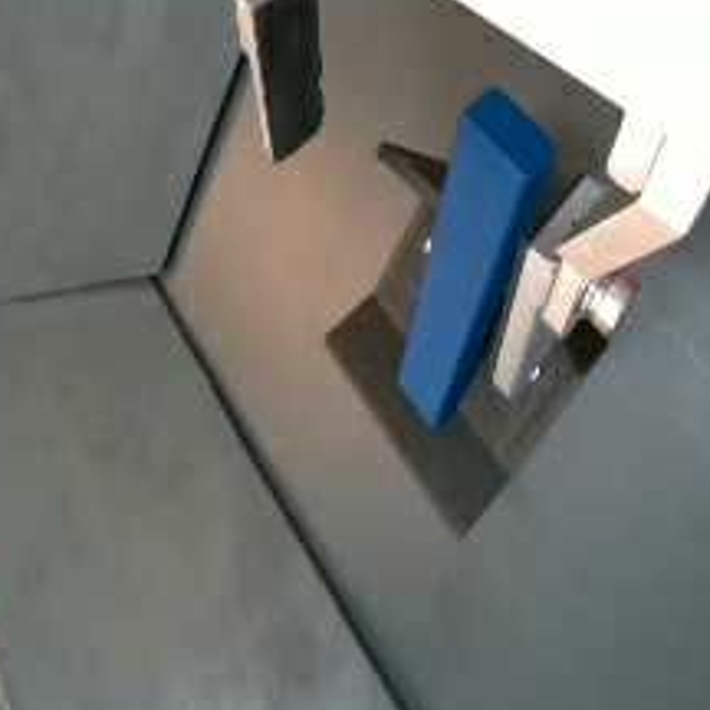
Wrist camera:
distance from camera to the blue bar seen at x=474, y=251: 0.204 m
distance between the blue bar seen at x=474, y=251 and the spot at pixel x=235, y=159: 0.252 m
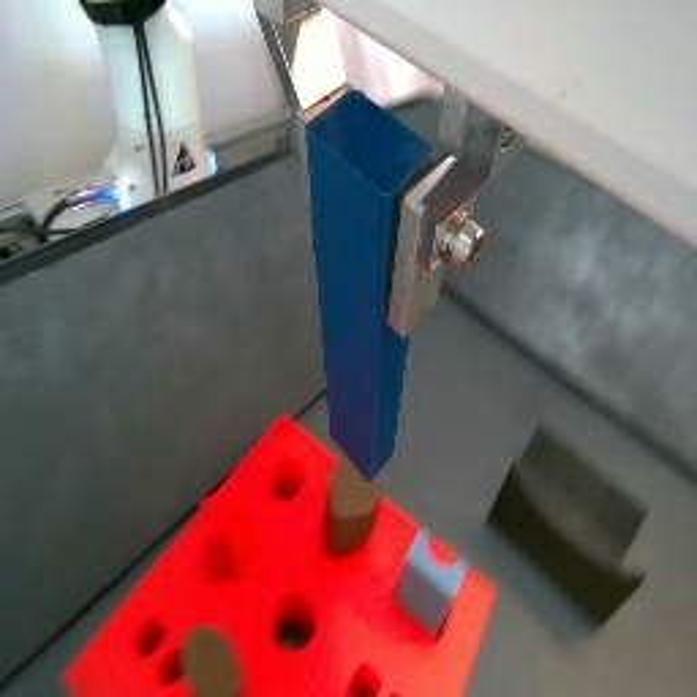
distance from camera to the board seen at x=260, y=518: 0.366 m
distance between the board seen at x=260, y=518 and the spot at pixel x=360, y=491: 0.095 m
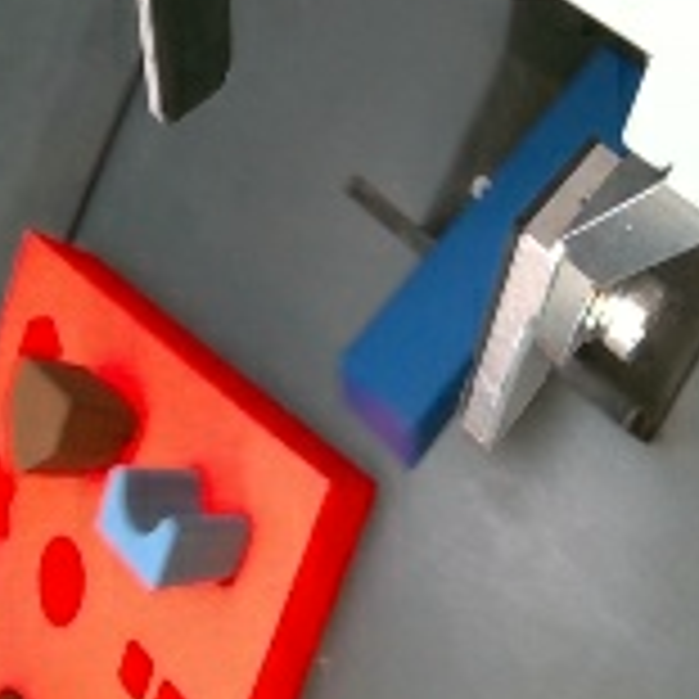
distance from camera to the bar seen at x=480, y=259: 0.244 m
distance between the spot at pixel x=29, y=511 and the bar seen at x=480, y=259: 0.272 m
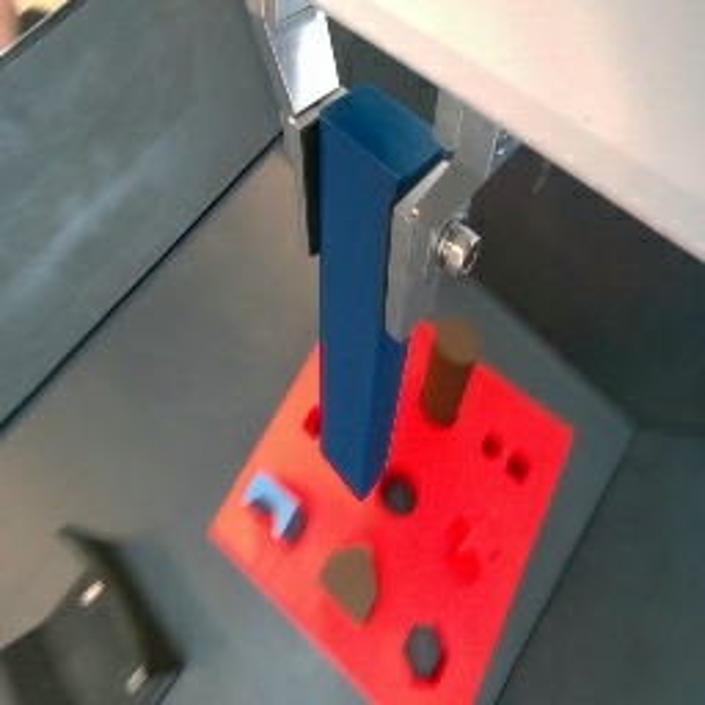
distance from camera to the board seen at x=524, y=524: 0.353 m
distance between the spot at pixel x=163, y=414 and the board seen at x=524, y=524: 0.364 m
